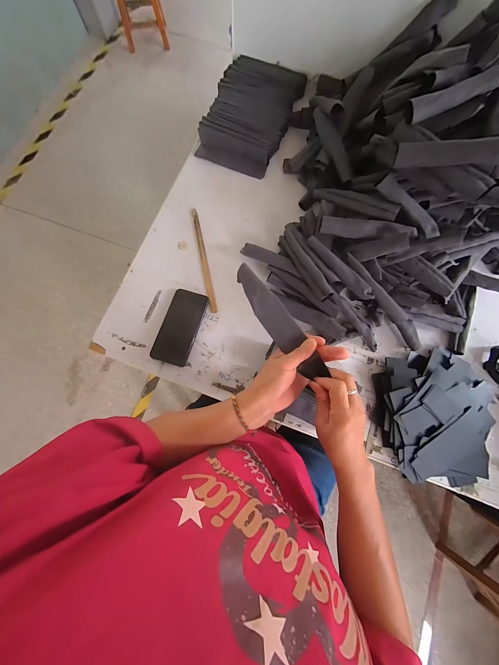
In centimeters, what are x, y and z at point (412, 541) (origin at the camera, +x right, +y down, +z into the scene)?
(79.4, 101.6, 115.6)

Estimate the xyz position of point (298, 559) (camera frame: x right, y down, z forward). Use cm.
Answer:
(4.9, 22.7, 23.7)

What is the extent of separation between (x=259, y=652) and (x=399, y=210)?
62.2 centimetres

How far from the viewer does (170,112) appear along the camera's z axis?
5.504ft

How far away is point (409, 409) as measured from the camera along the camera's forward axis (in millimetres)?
462

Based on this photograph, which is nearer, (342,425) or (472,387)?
(342,425)

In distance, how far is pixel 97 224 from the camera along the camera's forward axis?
4.811 feet

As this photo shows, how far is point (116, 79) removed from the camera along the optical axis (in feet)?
5.642

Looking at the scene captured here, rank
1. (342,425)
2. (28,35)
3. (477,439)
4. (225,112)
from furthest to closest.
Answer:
(28,35) > (225,112) > (477,439) > (342,425)

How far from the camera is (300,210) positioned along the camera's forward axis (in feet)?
1.968

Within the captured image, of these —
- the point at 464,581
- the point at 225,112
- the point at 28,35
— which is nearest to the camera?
the point at 225,112

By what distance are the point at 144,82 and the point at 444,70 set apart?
2135mm

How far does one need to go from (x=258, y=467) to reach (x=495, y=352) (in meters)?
0.577

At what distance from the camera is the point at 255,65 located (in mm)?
653

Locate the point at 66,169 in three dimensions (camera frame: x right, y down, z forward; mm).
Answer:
(-1135, -1011, 1484)

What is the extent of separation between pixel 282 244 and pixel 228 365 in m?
0.303

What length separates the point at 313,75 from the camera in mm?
653

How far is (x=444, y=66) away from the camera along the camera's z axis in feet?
1.350

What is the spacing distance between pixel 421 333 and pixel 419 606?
142.7 cm

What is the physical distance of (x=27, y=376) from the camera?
4.145 feet

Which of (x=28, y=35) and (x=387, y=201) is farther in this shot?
(x=28, y=35)

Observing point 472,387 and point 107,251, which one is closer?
point 472,387

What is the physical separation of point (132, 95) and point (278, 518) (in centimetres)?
250.4
